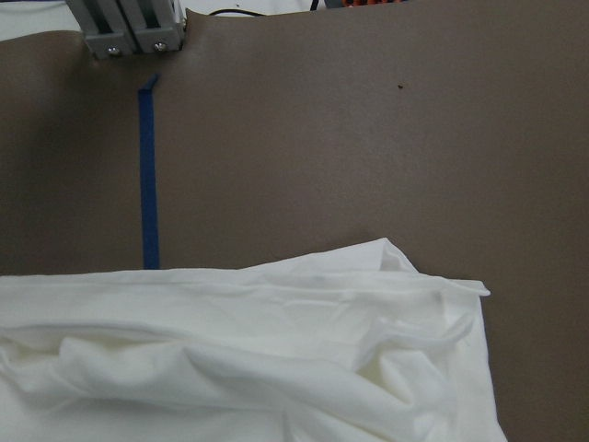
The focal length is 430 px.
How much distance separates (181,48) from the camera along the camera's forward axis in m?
0.318

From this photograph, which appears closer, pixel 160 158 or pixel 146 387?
pixel 146 387

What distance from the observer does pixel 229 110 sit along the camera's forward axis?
0.306 m

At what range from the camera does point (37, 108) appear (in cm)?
30.2

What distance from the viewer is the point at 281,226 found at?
279 millimetres

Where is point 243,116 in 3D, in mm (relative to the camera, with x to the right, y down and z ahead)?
(-37, -74, 305)

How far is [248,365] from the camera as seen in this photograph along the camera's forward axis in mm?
246

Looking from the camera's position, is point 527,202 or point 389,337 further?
point 527,202

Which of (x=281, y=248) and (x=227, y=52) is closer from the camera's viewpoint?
(x=281, y=248)

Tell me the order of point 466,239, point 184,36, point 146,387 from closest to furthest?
point 146,387, point 466,239, point 184,36

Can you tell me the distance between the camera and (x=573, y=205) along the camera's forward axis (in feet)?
0.950

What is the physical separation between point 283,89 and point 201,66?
65 mm

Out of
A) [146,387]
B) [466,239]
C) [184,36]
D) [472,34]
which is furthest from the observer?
[472,34]

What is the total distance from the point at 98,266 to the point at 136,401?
85mm

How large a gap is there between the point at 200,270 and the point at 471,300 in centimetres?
17.0

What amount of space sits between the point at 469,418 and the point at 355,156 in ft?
0.579

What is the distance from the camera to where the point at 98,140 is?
29.5 centimetres

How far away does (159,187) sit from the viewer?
285 mm

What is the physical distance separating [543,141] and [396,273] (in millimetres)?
151

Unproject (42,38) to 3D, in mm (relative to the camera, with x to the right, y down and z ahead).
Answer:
(-191, -137, 321)

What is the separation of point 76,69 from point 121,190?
0.348ft

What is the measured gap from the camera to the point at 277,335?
255 millimetres

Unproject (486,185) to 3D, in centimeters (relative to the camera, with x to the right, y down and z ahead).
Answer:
(13.1, -2.4, 29.3)
